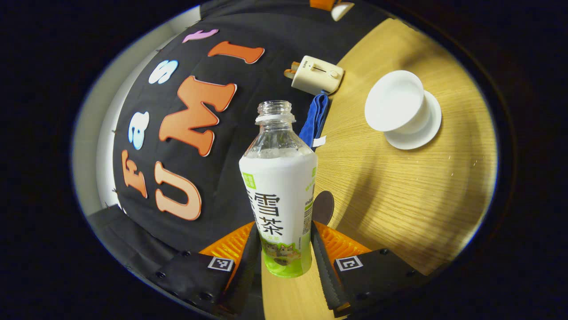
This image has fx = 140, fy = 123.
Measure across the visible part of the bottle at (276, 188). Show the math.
Actual span ~ 4.7 cm
Edge pixels: (245, 187), (314, 191)
Apparent span = sqrt((314 - 245)**2 + (191 - 187)**2) = 69 px
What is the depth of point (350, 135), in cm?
24.1
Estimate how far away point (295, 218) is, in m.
0.093
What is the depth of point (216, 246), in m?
0.084
